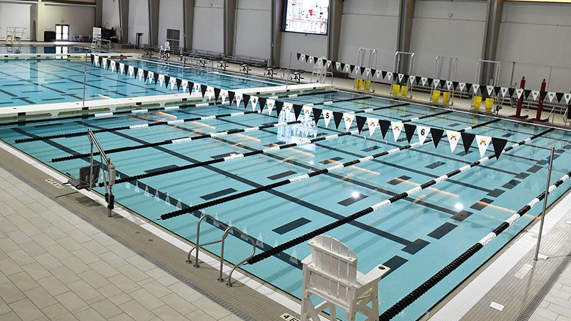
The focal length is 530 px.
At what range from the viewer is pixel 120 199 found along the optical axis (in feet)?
24.0

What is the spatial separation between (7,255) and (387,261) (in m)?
3.97

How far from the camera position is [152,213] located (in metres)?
6.93

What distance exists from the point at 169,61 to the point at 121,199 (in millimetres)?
19392

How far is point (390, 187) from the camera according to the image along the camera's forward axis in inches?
346

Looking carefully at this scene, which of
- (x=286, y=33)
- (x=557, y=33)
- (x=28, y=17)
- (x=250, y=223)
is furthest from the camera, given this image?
(x=28, y=17)

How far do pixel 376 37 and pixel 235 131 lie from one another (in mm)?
11874

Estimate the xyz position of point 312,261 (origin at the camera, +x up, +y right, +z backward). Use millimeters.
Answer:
(-631, 168, -3347)

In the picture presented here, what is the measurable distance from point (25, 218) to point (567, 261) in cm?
600

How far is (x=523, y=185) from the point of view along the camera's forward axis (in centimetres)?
940

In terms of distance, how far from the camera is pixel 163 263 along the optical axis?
5.08 m

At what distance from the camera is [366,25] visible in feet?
71.5

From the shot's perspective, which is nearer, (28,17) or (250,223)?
(250,223)

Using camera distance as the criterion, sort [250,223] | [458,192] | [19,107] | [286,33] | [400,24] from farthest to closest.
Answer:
[286,33] → [400,24] → [19,107] → [458,192] → [250,223]

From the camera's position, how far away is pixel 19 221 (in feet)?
18.9

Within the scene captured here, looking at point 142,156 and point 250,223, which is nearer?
point 250,223

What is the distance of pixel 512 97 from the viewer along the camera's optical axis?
56.1 ft

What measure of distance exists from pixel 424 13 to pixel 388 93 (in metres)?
3.43

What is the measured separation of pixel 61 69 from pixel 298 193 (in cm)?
1637

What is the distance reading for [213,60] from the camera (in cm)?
2635

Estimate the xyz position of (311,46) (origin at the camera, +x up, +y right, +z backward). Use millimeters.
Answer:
(5092, 1164, -23828)

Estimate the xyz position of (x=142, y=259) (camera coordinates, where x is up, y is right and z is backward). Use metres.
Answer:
(-0.96, -1.39, -5.14)

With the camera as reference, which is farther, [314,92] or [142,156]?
[314,92]
